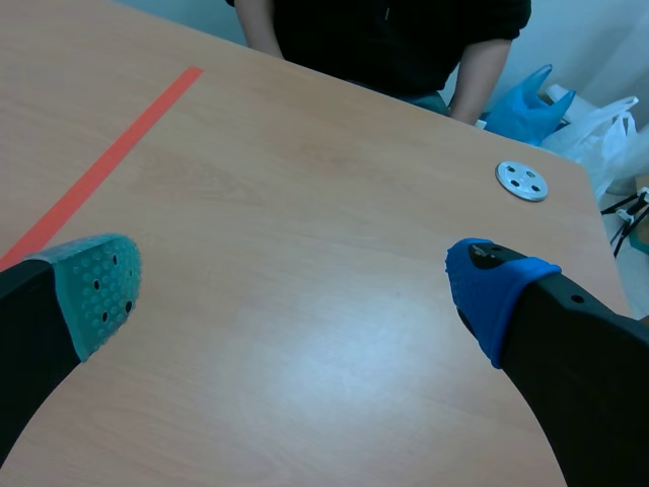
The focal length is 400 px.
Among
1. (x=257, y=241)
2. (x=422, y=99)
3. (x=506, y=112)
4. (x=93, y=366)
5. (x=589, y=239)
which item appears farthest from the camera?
(x=506, y=112)

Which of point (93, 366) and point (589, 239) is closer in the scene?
point (93, 366)

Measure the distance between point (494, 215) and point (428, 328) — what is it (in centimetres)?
19.9

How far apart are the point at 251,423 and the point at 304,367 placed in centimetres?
5.8

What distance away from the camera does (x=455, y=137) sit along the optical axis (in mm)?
575

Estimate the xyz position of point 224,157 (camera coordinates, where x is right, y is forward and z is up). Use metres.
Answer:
(-0.118, 0.440, 0.092)

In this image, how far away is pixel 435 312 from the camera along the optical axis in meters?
0.38

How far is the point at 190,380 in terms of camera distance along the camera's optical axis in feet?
0.97

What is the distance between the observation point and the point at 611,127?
59.40 inches

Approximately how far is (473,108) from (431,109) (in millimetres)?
101

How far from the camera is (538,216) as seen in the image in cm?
51.1

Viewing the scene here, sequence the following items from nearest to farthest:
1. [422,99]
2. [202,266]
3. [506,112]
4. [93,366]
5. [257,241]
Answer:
[93,366], [202,266], [257,241], [422,99], [506,112]

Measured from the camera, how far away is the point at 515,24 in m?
0.70

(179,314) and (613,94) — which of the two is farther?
(613,94)

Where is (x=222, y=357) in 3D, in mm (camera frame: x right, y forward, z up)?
(-85, 311, -91)

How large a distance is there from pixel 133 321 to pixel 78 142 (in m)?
0.21

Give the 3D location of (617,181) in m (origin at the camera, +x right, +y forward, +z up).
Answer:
(1.376, 1.884, 0.289)

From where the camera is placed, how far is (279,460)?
0.28 metres

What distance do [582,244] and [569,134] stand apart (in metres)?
1.45

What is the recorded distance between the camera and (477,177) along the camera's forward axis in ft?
1.74

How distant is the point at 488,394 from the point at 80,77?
55.5 cm

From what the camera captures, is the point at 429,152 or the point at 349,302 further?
the point at 429,152

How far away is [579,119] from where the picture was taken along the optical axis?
1.67 metres
